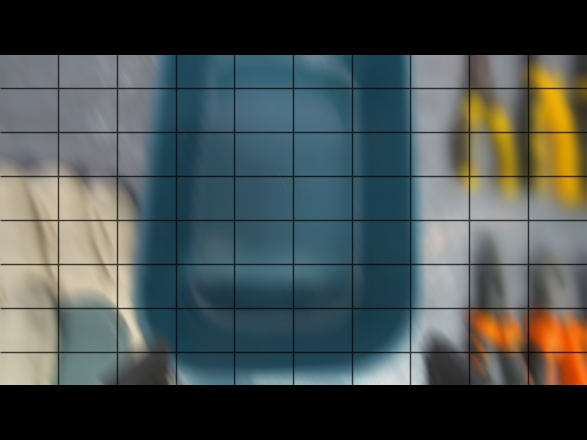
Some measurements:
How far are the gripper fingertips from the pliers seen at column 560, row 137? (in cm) 33.7 centimetres
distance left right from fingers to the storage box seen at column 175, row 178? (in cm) left by 7.9 centimetres
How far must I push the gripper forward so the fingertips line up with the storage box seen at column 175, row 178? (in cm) 10.2 centimetres
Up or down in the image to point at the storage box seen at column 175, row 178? up
